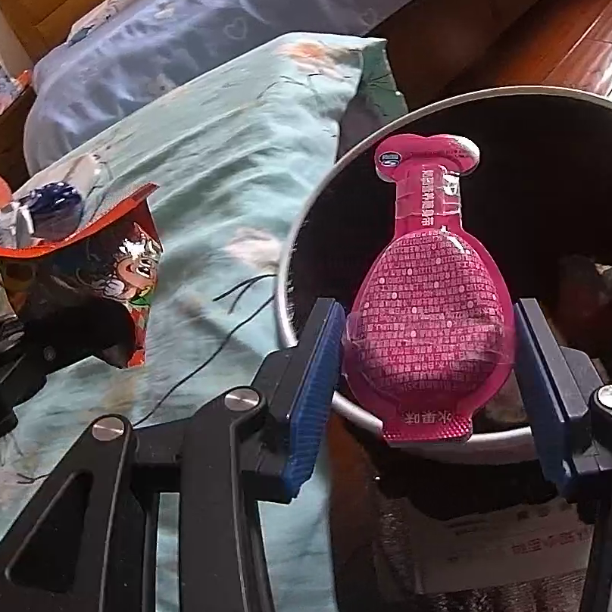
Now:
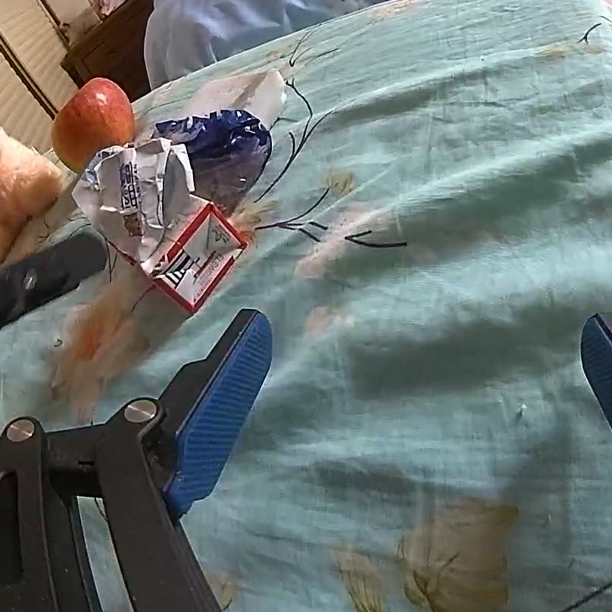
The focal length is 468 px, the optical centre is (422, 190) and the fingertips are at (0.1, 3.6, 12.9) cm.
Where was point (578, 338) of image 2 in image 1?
[182, 274]
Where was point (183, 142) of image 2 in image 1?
[28, 205]
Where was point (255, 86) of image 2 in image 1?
[76, 166]
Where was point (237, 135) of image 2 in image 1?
[60, 198]
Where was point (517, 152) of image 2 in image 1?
[190, 180]
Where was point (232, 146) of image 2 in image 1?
[57, 205]
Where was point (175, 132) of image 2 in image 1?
[26, 202]
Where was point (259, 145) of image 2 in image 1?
[75, 204]
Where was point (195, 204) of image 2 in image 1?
[35, 241]
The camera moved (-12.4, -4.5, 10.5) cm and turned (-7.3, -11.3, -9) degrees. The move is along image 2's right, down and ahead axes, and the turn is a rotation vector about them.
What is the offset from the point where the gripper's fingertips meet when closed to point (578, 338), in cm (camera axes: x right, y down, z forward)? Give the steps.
Match in image 1: (182, 274)
Lens distortion: too large to triangulate
Depth by eye ≈ 12.7 cm
Right of the camera ≈ 4.6 cm
Down from the camera ≈ 4.3 cm
Offset = (right, down, depth) − fingertips = (4.6, 4.3, 12.7) − (0.1, 3.6, 12.9) = (4.5, 0.7, -0.2) cm
Between the fingers? maybe
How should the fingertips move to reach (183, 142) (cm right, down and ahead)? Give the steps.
Match in image 1: (28, 205)
Lens distortion: too large to triangulate
Depth by eye ≈ 22.2 cm
Right of the camera ≈ -12.5 cm
Down from the camera ≈ -2.6 cm
Offset = (right, down, depth) − fingertips = (-12.5, -2.6, 22.2) − (0.1, 3.6, 12.9) = (-12.6, -6.2, 9.3) cm
Between the fingers? no
